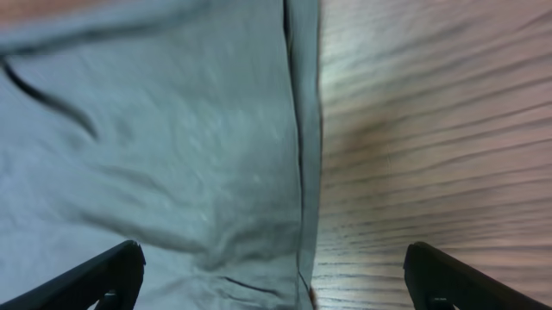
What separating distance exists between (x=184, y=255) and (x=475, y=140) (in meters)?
0.20

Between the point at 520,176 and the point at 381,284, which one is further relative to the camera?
the point at 381,284

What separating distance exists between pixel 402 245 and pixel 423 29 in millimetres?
125

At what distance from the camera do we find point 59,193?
0.732ft

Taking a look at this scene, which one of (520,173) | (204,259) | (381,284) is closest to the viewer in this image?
(520,173)

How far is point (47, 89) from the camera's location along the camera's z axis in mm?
210

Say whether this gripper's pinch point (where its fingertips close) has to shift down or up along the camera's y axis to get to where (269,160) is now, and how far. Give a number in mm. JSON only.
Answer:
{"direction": "up", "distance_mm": 31}

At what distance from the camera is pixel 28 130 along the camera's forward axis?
0.722 ft

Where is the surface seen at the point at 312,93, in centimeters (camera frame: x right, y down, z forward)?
(2.3, -3.6, 16.7)

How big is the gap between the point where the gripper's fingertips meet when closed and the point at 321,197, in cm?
8.7

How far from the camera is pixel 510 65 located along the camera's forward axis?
0.14 metres

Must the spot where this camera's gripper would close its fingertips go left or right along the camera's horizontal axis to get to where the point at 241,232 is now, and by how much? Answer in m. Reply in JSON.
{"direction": "left", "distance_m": 0.022}

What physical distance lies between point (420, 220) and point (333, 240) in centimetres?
5.3

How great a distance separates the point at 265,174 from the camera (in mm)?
182

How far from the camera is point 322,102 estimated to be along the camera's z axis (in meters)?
0.17

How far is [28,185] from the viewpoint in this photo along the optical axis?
9.03 inches

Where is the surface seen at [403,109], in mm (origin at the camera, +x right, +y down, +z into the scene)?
(73, -25, 158)

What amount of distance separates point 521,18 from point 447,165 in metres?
0.08

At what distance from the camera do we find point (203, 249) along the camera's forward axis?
201mm

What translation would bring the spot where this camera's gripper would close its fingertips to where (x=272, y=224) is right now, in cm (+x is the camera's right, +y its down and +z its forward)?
(0.0, 1.2, 9.2)

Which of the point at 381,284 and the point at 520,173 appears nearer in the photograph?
the point at 520,173

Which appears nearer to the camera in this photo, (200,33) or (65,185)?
(200,33)

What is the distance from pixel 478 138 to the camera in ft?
0.50

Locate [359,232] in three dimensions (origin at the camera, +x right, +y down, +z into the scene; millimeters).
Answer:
(54, 49, 174)

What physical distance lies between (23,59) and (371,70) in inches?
9.90

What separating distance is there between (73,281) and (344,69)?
15.2cm

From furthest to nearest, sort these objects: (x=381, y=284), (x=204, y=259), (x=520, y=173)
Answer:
(x=204, y=259) → (x=381, y=284) → (x=520, y=173)
